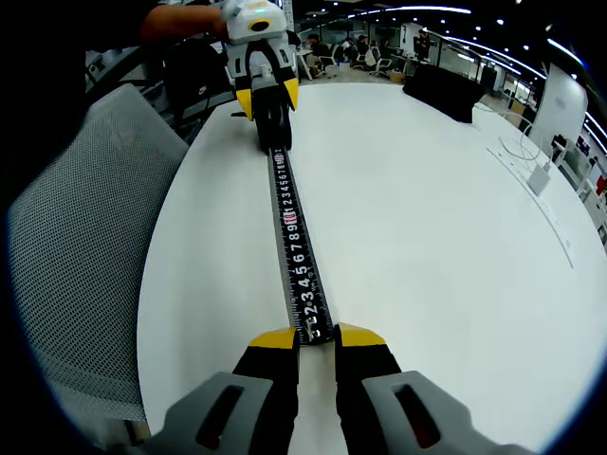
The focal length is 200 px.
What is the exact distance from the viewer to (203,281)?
6.00 inches

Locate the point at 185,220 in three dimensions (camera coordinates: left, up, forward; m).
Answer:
(0.143, 0.014, 0.197)

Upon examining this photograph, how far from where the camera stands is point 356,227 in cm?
17.5

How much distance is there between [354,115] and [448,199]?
0.792ft

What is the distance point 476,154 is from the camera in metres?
0.250

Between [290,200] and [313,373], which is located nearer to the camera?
[313,373]

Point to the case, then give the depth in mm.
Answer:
[272,118], 215 mm

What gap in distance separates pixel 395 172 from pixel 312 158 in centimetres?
10.3

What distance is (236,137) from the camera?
30.4 cm

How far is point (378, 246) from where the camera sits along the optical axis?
0.161 metres

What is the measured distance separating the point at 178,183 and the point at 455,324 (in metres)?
0.362

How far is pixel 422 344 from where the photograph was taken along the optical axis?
0.111 metres

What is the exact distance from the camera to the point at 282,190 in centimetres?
19.2

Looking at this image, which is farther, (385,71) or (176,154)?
(385,71)

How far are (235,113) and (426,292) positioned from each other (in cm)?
49.3

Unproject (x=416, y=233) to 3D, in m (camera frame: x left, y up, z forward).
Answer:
(-0.096, -0.001, 0.166)

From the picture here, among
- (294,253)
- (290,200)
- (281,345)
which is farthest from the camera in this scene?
(290,200)

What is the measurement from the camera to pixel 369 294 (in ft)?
0.454
